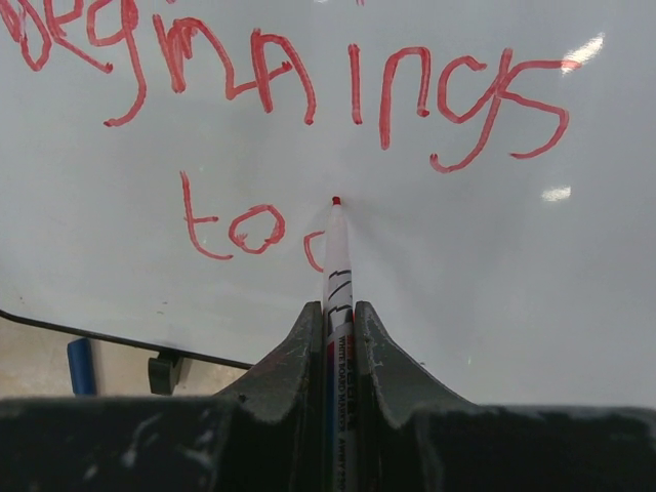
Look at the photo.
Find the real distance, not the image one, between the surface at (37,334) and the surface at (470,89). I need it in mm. roughly 301 mm
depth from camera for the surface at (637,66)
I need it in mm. 133 mm.
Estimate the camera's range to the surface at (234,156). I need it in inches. The surface at (234,156) sits about 7.1 in away.
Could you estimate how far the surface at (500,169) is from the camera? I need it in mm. 164 mm.
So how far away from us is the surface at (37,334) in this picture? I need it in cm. 29.6 cm or so.
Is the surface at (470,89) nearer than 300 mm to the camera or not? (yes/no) Yes
